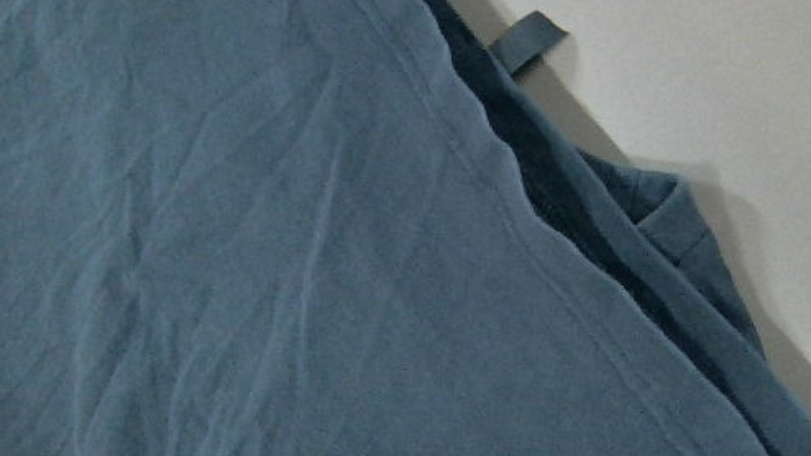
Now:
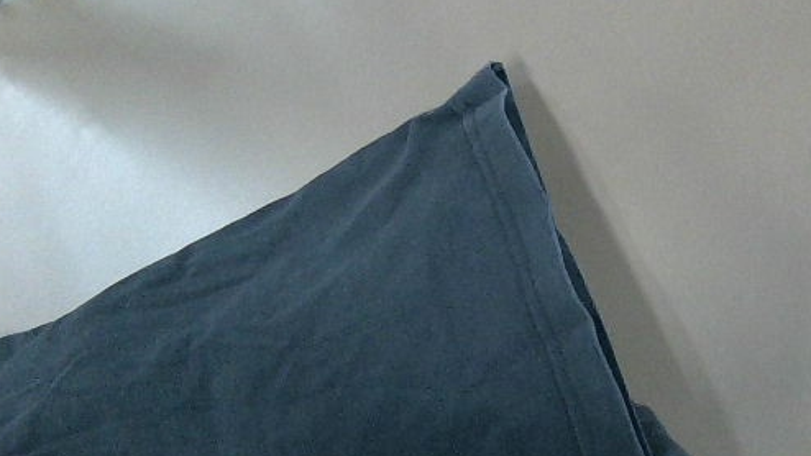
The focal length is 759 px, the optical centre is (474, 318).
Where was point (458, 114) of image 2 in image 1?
out of view
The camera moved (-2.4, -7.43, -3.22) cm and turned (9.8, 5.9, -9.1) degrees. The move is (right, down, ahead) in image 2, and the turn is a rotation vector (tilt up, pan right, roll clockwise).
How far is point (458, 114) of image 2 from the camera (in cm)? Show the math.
Match in image 1: out of view, so can't triangulate
Depth: about 35.0 cm
